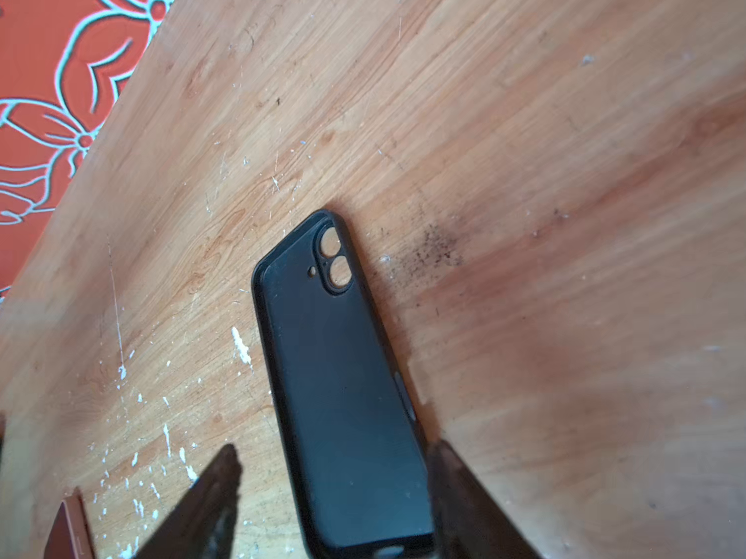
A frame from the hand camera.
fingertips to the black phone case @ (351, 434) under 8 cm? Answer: Yes.
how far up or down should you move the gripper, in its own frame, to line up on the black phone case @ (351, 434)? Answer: Down: 4.5 cm.
